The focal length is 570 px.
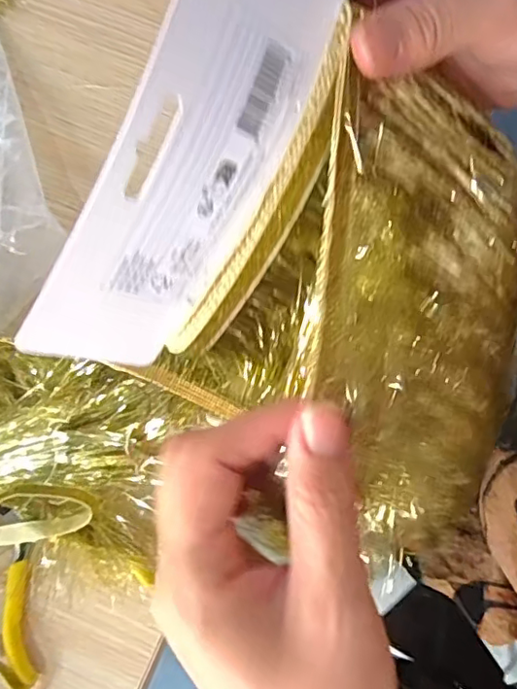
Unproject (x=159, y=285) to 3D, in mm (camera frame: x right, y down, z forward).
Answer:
(-34, -22, 210)

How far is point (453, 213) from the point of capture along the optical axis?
0.703 ft

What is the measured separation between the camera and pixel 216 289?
0.215 meters

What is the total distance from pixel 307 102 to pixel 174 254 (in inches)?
2.71

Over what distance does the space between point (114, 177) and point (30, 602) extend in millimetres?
273

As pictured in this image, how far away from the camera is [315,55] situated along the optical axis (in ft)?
0.613

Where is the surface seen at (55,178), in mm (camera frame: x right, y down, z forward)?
(-131, -111, 392)

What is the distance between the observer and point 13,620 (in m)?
0.339

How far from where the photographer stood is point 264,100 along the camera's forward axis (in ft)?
0.604

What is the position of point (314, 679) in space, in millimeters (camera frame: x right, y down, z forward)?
(17, 96, 165)

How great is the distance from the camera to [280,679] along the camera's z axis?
16.5 centimetres

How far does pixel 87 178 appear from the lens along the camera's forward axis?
15.45 inches

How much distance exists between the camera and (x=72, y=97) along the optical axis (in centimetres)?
40.1

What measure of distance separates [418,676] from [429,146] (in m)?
0.217

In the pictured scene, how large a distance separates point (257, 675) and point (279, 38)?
191mm

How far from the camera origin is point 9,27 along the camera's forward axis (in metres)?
0.414

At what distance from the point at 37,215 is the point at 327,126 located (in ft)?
0.780
